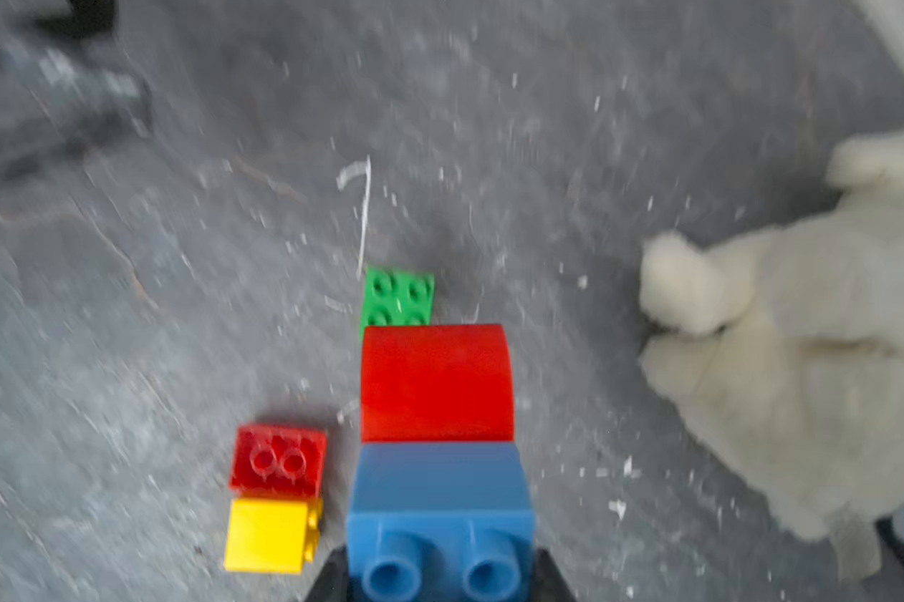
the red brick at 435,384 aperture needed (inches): 1.2
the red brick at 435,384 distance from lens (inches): 3.9
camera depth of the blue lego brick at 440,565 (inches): 3.1
